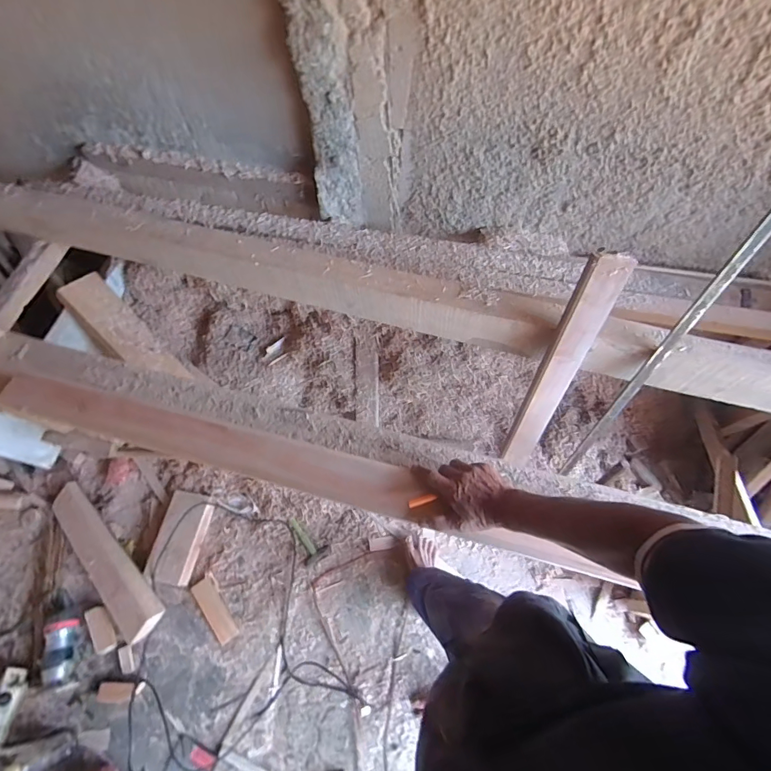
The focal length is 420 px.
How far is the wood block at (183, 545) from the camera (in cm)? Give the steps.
Edge pixels: (196, 493), (163, 584)
Actual size ≈ 29.9 cm
Size in pixels = sqrt((196 - 163)^2 + (584 - 493)^2) = 97 px
Distance = focal length * actual size / size in pixels = 420 * 29.9 / 97 = 129.5 cm
